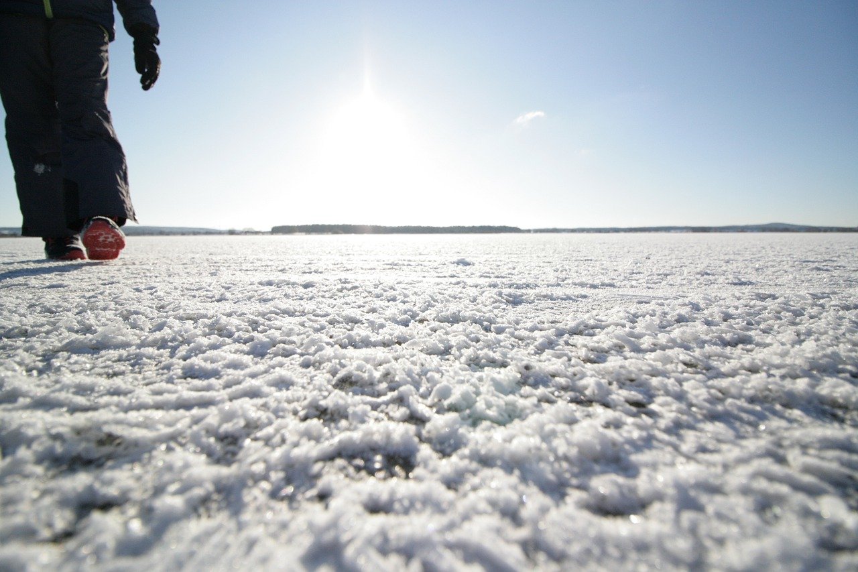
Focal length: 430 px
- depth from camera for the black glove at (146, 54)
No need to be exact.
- 1.6 metres
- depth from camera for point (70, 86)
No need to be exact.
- 1.4 metres
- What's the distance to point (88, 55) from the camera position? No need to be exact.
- 1.4 metres
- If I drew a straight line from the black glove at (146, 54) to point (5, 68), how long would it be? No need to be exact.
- 0.4 metres
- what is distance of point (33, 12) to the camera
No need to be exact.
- 1.3 metres
